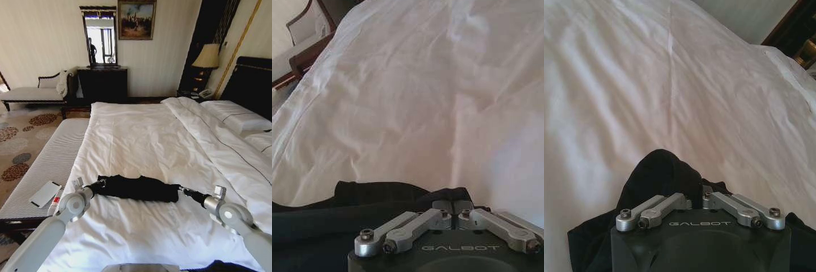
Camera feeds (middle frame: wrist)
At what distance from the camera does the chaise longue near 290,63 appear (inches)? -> Looking through the camera, the chaise longue near 290,63 is about 73.3 inches away.
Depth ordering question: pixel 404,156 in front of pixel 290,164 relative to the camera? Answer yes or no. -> Yes
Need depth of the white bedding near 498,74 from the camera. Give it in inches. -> Measured from the camera, the white bedding near 498,74 is 16.1 inches away.
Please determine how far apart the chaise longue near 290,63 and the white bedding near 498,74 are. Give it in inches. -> The distance separating the chaise longue near 290,63 and the white bedding near 498,74 is roughly 68.3 inches.
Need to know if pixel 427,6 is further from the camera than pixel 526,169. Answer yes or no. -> Yes
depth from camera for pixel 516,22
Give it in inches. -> The range from the camera to pixel 516,22 is 18.7 inches.
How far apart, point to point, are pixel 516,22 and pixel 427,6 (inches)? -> The estimated distance from pixel 427,6 to pixel 516,22 is 15.8 inches.
